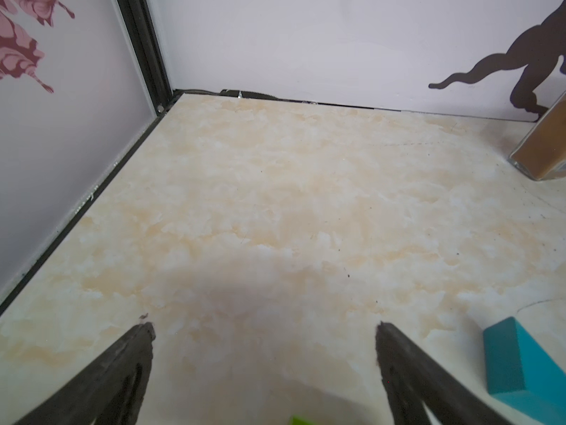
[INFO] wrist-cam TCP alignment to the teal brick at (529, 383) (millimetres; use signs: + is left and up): [-148, -53]
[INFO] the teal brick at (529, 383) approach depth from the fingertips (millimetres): 12
